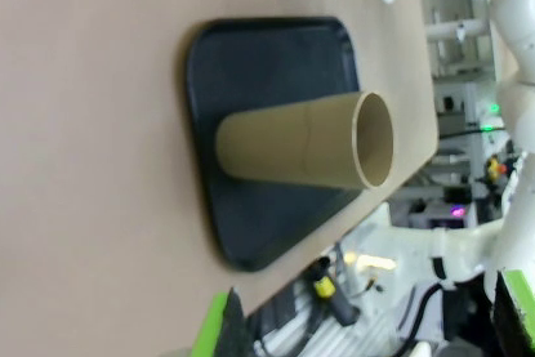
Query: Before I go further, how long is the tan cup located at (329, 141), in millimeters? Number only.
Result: 168
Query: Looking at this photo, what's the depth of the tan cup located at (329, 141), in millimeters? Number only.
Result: 372
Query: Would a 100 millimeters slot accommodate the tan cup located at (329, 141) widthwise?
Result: yes
